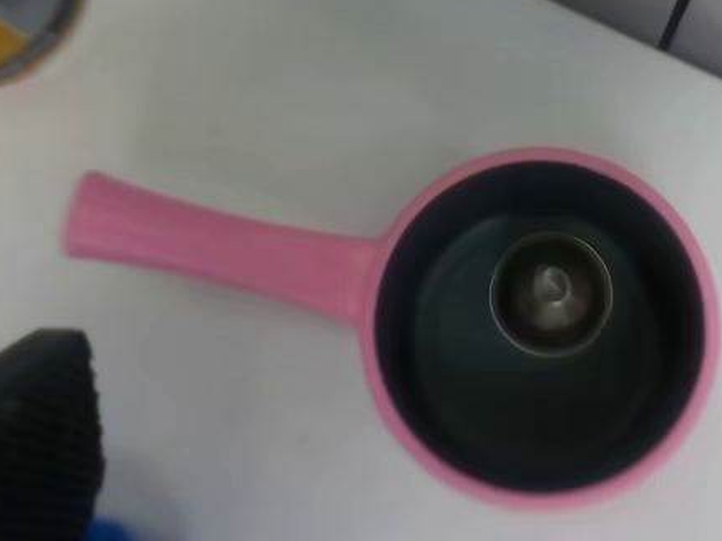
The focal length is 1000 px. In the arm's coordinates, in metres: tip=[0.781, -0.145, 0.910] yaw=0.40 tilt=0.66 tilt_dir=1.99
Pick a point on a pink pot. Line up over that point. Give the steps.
Pink pot: at (694, 394)
Where the gripper would land: (518, 419)
Offset right in the image ~ 0.040 m
Offset up in the image ~ 0.005 m
Image right, in the arm's axes = (cos(yaw), sin(yaw)) = (cos(0.40), sin(0.40)) = (0.921, 0.389)
Image up, in the arm's axes = (-sin(yaw), cos(yaw)) = (-0.389, 0.921)
Move = offset right * image right + offset up * image up = 0.040 * (0.921, 0.389) + 0.005 * (-0.389, 0.921) = (0.035, 0.020) m
Target = tip + move = (0.781, -0.145) + (0.035, 0.020) = (0.816, -0.125) m
Length of the move = sqrt(0.035**2 + 0.020**2) = 0.040 m
Lined up before moving (within 0.02 m)? 0.040 >= 0.02, so no
